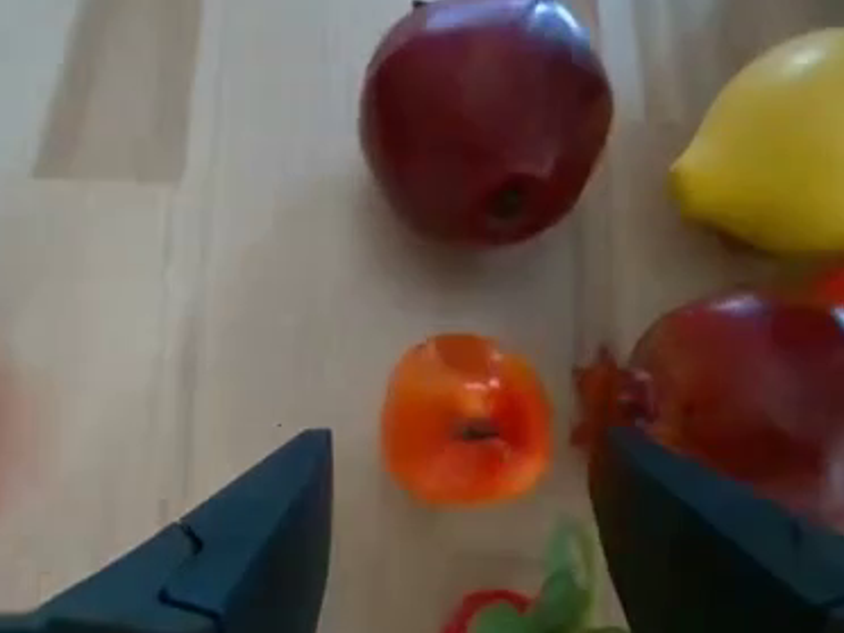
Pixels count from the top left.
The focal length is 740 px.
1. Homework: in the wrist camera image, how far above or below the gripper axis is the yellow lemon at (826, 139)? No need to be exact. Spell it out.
four centimetres up
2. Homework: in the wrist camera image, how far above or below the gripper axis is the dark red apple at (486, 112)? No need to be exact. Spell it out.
five centimetres up
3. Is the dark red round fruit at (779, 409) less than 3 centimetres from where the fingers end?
no
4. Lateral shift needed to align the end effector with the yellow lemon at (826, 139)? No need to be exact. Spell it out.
six centimetres to the right
